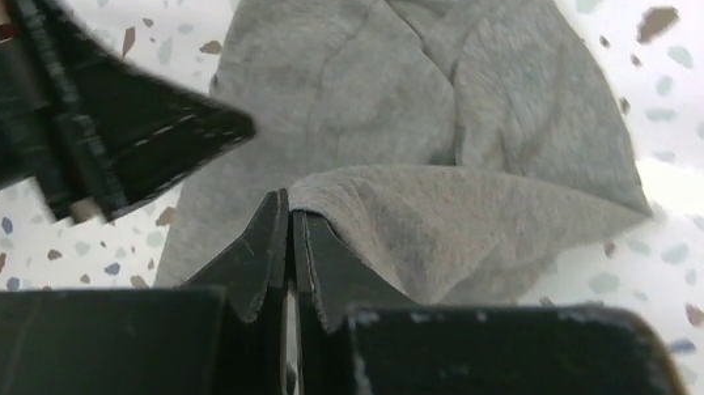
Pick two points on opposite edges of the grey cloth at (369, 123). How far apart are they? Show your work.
Physical size ~ 27.4 cm
Edges: (211, 87), (641, 187)
Size in pixels = sqrt((641 - 211)**2 + (187 - 87)**2) = 441 px
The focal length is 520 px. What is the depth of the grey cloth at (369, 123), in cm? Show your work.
Distance from the camera = focal length * physical size / size in pixels = 520 * 27.4 / 441 = 32.3 cm
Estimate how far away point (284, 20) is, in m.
0.35
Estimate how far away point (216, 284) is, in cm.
8.0
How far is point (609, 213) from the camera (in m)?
0.27
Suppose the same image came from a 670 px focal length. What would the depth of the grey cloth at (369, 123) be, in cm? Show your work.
Distance from the camera = focal length * physical size / size in pixels = 670 * 27.4 / 441 = 41.6 cm
